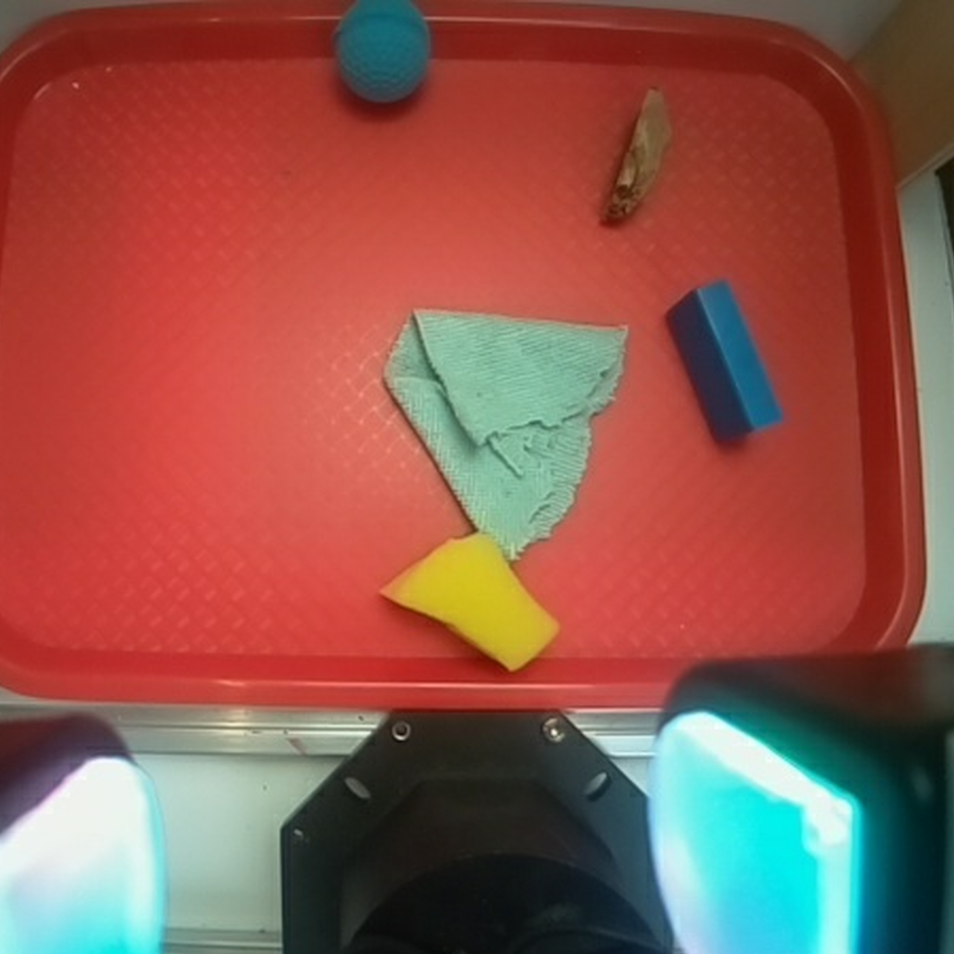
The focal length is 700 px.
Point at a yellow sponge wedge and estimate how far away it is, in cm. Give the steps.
Pixel: (475, 598)
Edge pixels: (428, 555), (517, 668)
Size in pixels = √((517 - 428)² + (668 - 555)²) = 144 px
Actual size ≈ 5.8 cm
Distance = focal length · actual size / size in pixels = 700 · 5.8 / 144 = 28.2 cm
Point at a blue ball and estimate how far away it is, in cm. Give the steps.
Pixel: (384, 49)
Edge pixels: (336, 51), (431, 51)
Size in pixels = 431 - 336 = 95 px
Actual size ≈ 4.2 cm
Distance = focal length · actual size / size in pixels = 700 · 4.2 / 95 = 30.9 cm
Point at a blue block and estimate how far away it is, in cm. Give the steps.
Pixel: (721, 361)
Edge pixels: (694, 291), (752, 433)
Size in pixels = √((752 - 694)² + (433 - 291)²) = 153 px
Actual size ≈ 6.3 cm
Distance = focal length · actual size / size in pixels = 700 · 6.3 / 153 = 28.8 cm
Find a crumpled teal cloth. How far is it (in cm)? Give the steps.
Pixel: (509, 410)
Edge pixels: (488, 533), (510, 318)
Size in pixels = √((510 - 488)² + (533 - 318)²) = 216 px
Actual size ≈ 9.4 cm
Distance = focal length · actual size / size in pixels = 700 · 9.4 / 216 = 30.5 cm
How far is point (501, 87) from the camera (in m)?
0.318
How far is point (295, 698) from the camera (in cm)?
28.6
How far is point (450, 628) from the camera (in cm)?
30.1
